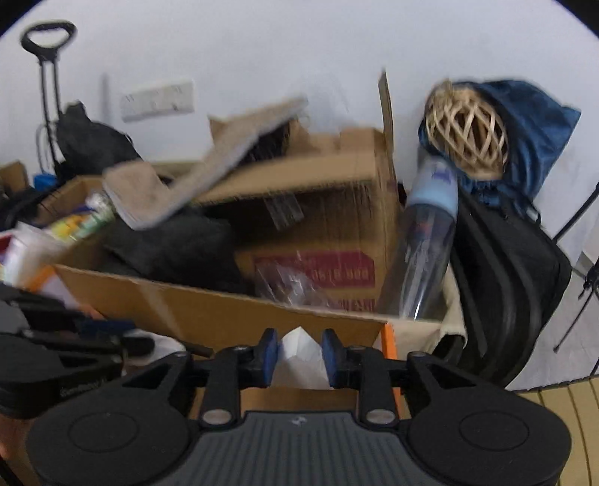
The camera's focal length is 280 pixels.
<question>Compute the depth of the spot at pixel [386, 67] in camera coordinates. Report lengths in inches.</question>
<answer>19.2 inches</answer>
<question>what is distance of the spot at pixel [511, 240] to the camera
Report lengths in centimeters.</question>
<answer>34.0 centimeters</answer>
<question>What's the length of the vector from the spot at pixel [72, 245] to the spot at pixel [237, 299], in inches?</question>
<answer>9.3 inches</answer>
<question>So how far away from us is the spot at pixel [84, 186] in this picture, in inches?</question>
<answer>15.9 inches</answer>
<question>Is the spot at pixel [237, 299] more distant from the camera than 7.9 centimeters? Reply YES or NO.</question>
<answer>YES</answer>
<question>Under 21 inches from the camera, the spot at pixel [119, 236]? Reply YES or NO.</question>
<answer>YES</answer>
